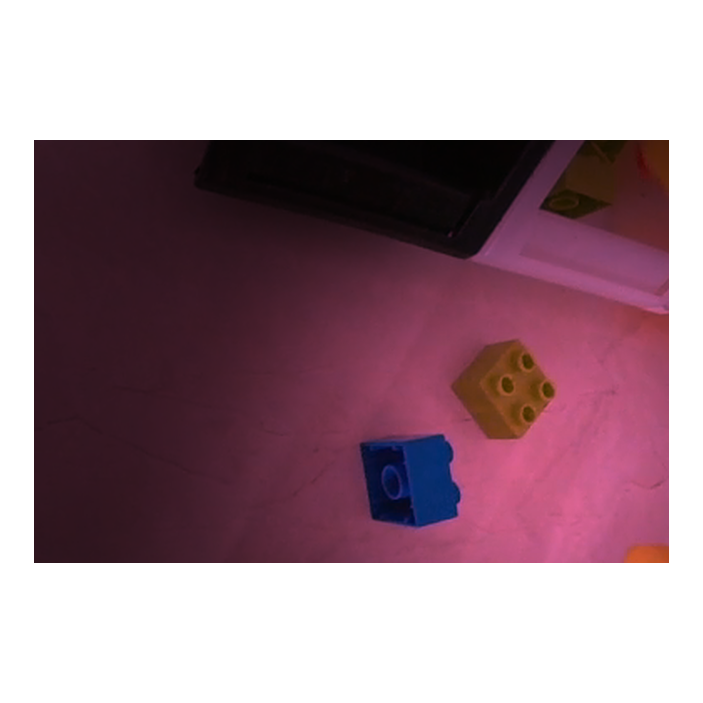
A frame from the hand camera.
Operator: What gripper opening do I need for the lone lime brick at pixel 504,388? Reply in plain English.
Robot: 0.035 m wide.
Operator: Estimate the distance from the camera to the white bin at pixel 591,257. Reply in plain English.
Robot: 0.284 m.
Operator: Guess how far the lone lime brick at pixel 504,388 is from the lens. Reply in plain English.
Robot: Maybe 0.280 m.
